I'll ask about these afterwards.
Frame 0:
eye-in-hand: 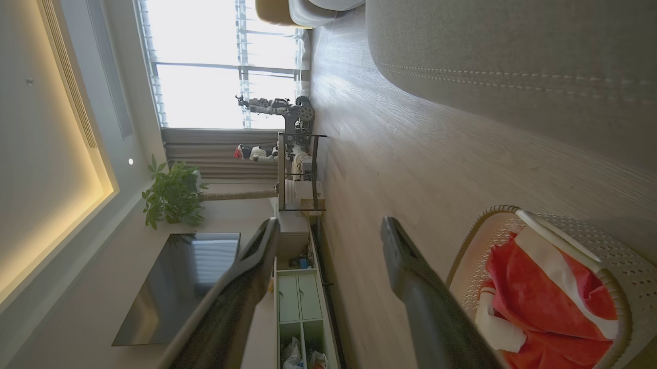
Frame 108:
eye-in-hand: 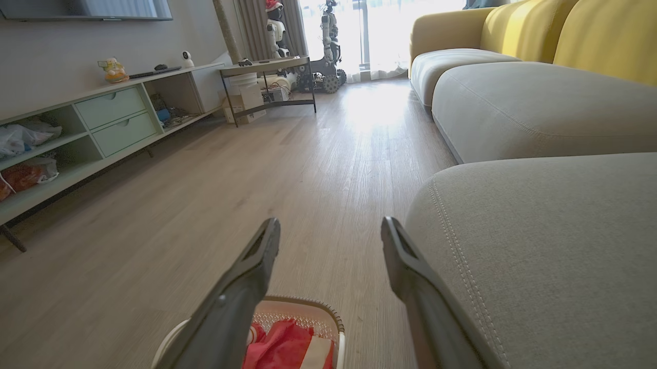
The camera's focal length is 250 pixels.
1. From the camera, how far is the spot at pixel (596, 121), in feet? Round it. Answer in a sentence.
The spot at pixel (596, 121) lies at roughly 2ft from the camera.
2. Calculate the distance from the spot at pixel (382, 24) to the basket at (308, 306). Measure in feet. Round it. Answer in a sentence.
The segment joining the spot at pixel (382, 24) and the basket at (308, 306) has a length of 12ft.
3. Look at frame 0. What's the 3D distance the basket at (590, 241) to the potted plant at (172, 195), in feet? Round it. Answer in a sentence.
Going straight from the basket at (590, 241) to the potted plant at (172, 195) covers 13ft.
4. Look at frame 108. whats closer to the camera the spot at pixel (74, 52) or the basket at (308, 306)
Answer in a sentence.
When the spot at pixel (74, 52) and the basket at (308, 306) are compared by distance to the camera, the closer is the basket at (308, 306).
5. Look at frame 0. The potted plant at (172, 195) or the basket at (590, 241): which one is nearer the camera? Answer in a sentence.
The nearer to the camera, of the potted plant at (172, 195) and the basket at (590, 241), is the basket.
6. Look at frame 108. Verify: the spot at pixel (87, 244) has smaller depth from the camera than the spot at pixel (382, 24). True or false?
True.
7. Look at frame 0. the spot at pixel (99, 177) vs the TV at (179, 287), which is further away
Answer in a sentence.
In terms of distance to the camera, between the spot at pixel (99, 177) and the TV at (179, 287) the larger belongs to the spot at pixel (99, 177).
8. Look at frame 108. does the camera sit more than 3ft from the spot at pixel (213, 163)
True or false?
True.
